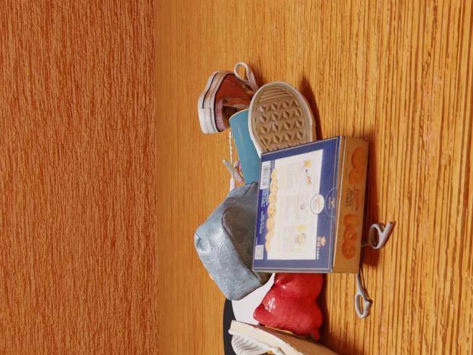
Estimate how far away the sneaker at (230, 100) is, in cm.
111.2
